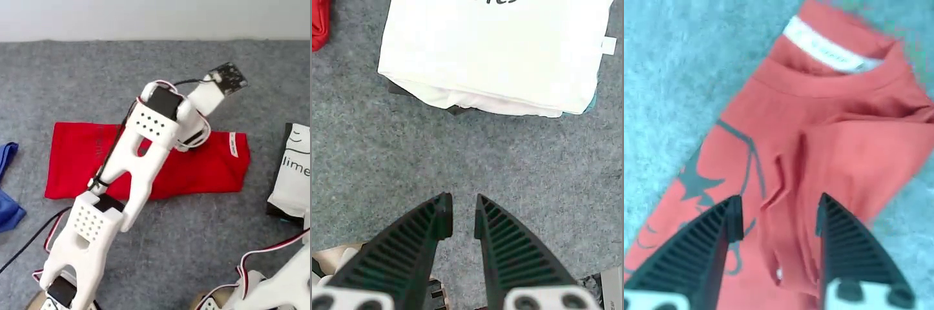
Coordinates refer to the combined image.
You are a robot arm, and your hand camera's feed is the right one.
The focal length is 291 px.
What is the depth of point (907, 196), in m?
0.199
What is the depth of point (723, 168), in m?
0.212
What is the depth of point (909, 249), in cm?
20.2
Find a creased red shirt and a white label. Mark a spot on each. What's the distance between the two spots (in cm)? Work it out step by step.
Creased red shirt: at (831, 129), depth ≈ 17.8 cm
White label: at (825, 52), depth ≈ 19.5 cm
Offset across the image ≈ 5.3 cm
Depth offset = 19.5 - 17.8 = 1.7 cm
Distance = sqrt(offset across the image^2 + depth offset^2) = sqrt(5.3^2 + 1.7^2) = 5.6 cm
